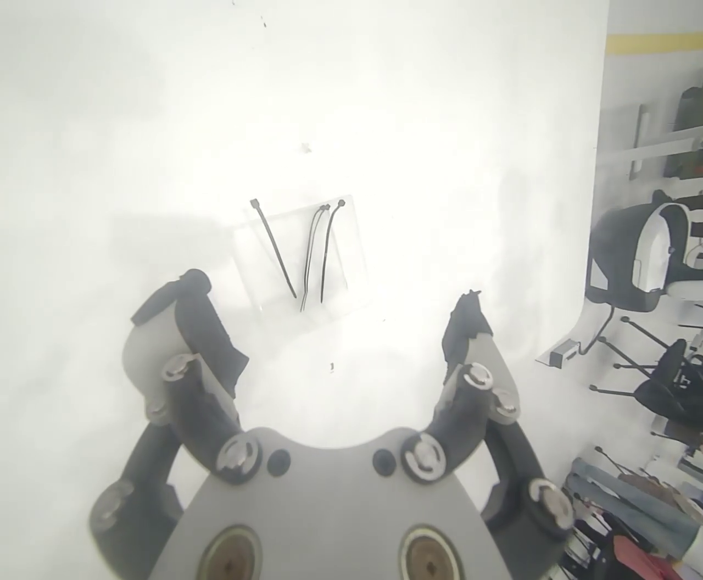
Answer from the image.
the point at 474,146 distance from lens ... 28.1 centimeters
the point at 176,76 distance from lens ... 16.1 centimeters
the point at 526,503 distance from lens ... 6.1 centimeters
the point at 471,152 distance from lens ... 28.1 centimeters
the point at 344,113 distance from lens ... 21.2 centimeters
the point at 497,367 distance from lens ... 8.8 centimeters
